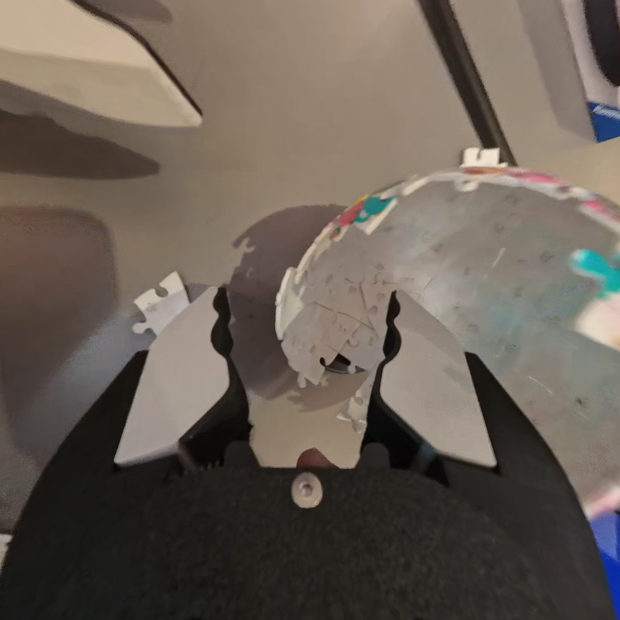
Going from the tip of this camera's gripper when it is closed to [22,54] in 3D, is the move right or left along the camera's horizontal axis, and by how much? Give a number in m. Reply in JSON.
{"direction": "left", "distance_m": 0.055}

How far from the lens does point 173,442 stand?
6.0 cm

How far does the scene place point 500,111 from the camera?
0.186m

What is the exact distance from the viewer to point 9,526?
0.133m

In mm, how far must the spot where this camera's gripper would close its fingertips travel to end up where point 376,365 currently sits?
70

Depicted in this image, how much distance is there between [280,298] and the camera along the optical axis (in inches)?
4.26

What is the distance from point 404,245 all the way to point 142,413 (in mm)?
123

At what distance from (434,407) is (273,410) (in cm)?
12.3

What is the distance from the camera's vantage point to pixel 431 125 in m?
0.171

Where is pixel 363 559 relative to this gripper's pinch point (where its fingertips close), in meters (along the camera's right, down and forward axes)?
(0.009, 0.050, -0.102)

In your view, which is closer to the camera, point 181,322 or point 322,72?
point 181,322

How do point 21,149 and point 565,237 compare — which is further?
point 21,149

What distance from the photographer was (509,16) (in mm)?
175

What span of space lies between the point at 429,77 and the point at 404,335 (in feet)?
0.580

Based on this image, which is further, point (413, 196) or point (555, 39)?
point (555, 39)

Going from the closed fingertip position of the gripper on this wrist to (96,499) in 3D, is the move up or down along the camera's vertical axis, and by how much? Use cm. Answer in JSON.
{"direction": "down", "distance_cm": 4.7}

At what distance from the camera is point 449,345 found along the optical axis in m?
0.090

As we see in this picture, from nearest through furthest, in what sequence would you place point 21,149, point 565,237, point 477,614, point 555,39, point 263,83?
point 477,614 → point 565,237 → point 21,149 → point 263,83 → point 555,39

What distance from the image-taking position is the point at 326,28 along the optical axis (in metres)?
0.141

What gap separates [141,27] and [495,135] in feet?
0.727

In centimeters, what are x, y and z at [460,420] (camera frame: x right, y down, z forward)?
(3.8, 2.8, 6.6)

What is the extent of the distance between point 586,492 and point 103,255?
0.628 feet

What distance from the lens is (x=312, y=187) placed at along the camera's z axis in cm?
15.3

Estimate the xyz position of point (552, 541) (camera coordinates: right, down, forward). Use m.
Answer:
(0.043, 0.041, 0.046)

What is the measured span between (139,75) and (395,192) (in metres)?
0.072

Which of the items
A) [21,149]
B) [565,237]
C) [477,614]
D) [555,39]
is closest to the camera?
[477,614]

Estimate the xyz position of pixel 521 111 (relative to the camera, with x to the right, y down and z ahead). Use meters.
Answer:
(0.156, -0.146, 0.192)
